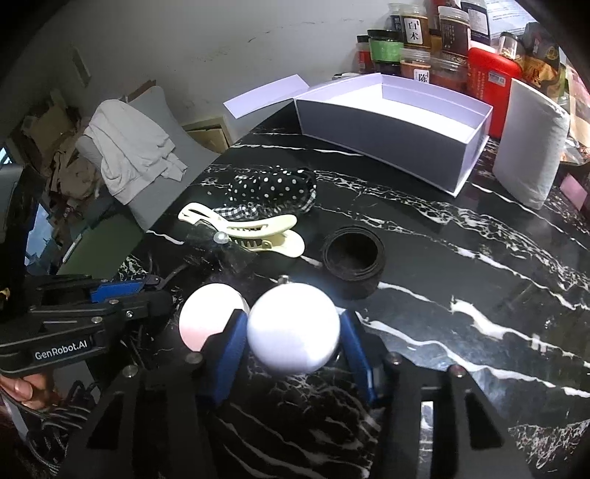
quick q: the spot at column 122, row 228 farther from cam than the spot at column 286, row 290? Answer: yes
quick q: the spot at column 378, row 214 farther from cam than the spot at column 160, row 163? Answer: no
quick q: the spot at column 349, row 130 farther from cam than the spot at column 227, row 97? Answer: no
How much distance separates the camera from the spot at column 206, row 193? Answer: about 10.4 inches
